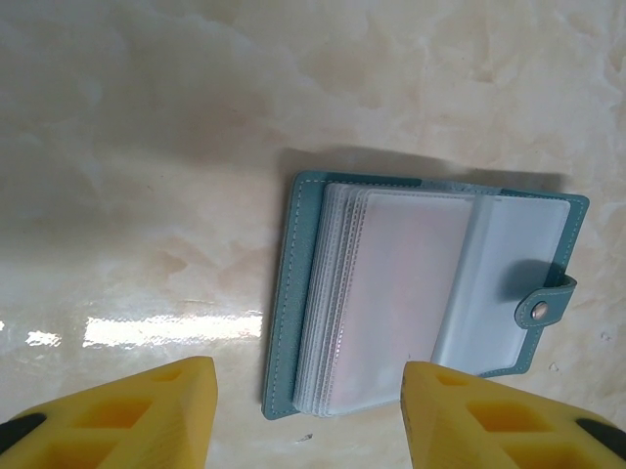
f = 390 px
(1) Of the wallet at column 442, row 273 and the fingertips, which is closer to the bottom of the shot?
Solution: The fingertips are nearer the bottom of the shot than the wallet at column 442, row 273.
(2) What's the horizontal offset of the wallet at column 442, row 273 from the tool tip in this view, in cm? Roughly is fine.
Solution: Something like 6 cm to the right.
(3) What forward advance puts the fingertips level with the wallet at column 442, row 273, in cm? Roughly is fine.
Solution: Still 7 cm.
